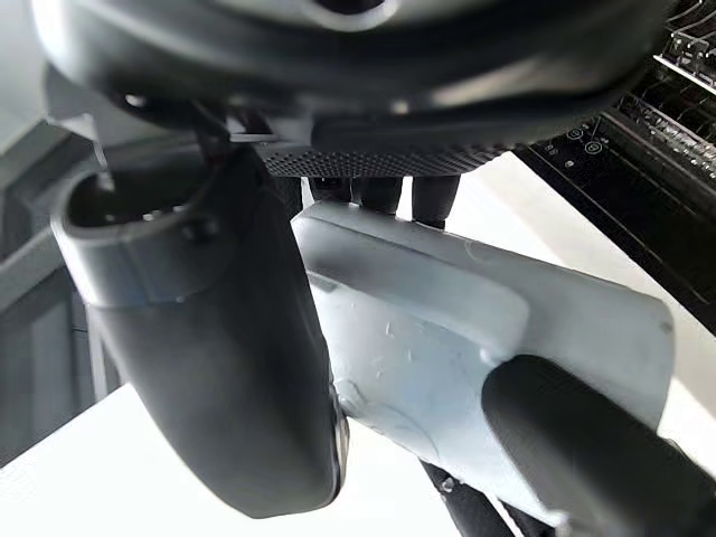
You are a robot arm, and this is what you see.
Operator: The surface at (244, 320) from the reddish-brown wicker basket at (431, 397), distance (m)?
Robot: This photo doesn't show any reddish-brown wicker basket.
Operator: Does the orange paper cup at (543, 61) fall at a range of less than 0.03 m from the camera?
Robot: I'd need a view that shows the orange paper cup, and this one doesn't.
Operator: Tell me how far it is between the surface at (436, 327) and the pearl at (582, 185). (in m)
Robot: I can't answer that: there isn't a pearl in the photo.
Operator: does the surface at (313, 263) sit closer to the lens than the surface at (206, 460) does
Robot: No
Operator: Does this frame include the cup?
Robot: Yes
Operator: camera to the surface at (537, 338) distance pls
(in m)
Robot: 0.077 m
